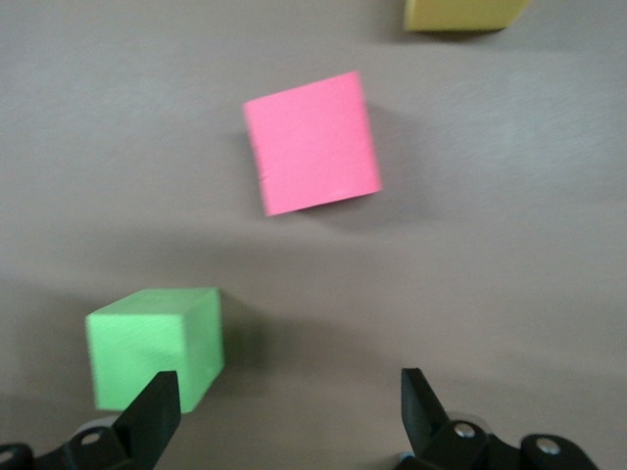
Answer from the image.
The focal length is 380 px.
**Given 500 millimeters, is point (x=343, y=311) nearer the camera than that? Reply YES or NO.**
YES.

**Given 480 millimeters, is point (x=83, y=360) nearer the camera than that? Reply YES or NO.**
YES.

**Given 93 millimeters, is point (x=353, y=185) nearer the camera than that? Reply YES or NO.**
NO.

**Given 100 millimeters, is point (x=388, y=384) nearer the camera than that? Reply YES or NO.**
NO.

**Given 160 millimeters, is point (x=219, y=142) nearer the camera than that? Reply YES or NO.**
NO.

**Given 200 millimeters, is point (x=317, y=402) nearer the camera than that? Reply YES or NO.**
NO.

